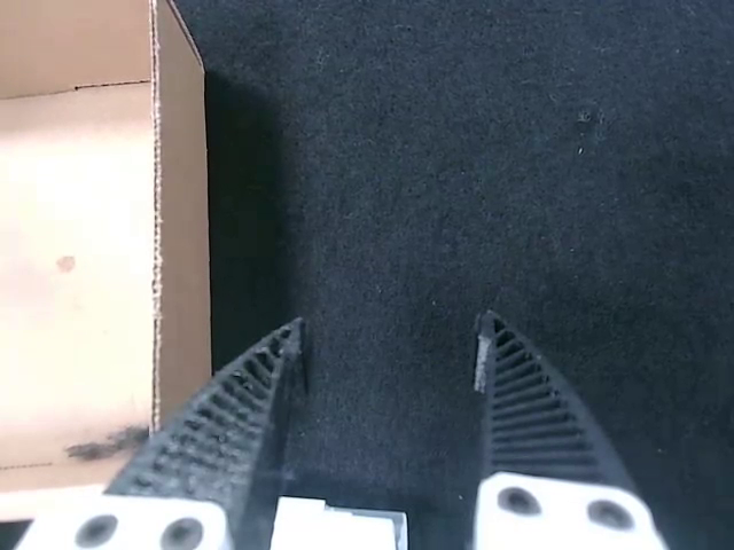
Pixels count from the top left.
<question>Estimate, in the real 3D scene, the distance from the spot at (219,321) to the spot at (73,432).</question>
<answer>62 millimeters</answer>
<question>What's the depth to the spot at (219,321)?</question>
<answer>180 millimeters</answer>
<question>The cardboard box at (173,229) — depth?</question>
<answer>154 millimeters</answer>
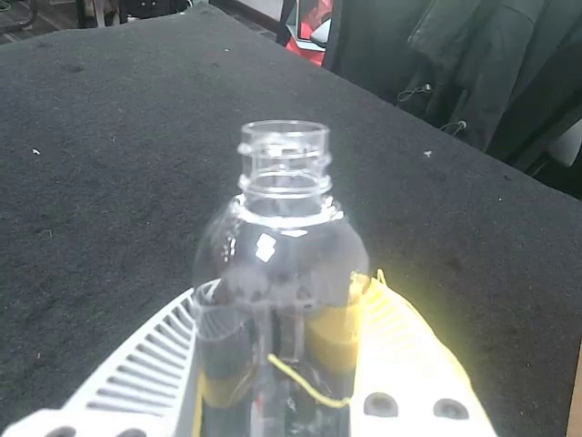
<question>Estimate, in the real 3D scene, the distance from the spot at (456,128) to the spot at (179,248).</question>
<answer>494 millimeters</answer>
<question>What's the depth to the spot at (296,282)?</question>
<answer>87 millimeters</answer>
<question>The spot at (456,128) — depth?</question>
<answer>604 millimeters</answer>
